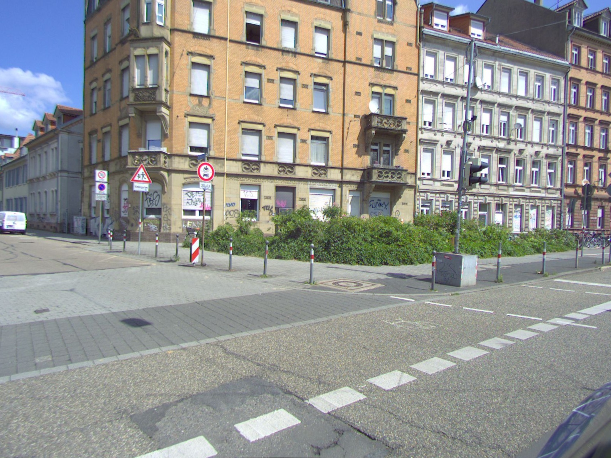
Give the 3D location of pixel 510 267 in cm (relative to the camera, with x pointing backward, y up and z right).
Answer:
(-1361, -128, 706)

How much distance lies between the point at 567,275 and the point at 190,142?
1853 centimetres

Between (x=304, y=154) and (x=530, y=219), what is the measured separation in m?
20.3

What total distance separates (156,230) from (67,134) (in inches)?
645

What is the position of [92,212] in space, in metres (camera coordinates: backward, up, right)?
(-26.29, 1.12, -15.27)

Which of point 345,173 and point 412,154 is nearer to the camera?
point 345,173

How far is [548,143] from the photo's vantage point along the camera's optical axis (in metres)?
32.8

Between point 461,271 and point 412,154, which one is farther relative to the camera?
point 412,154

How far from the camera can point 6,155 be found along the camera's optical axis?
59123mm

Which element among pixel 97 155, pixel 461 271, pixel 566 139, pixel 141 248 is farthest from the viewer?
pixel 566 139

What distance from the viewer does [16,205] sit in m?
40.8

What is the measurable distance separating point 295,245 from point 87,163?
20.0m

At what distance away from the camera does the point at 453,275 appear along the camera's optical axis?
385 inches

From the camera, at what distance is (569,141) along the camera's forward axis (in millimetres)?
33733

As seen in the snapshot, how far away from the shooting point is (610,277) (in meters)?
12.5

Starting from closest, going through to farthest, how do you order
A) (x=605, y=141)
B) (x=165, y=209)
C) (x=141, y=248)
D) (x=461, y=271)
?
(x=461, y=271)
(x=141, y=248)
(x=165, y=209)
(x=605, y=141)

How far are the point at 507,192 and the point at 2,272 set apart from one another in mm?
32445

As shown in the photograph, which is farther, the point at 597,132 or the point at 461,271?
the point at 597,132

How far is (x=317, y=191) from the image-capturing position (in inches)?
982

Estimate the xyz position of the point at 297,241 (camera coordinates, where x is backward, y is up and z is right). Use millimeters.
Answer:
(-14328, -451, -317)

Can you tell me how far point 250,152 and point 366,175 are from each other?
26.2ft

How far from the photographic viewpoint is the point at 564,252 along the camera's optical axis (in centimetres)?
2176

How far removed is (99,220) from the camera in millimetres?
24722
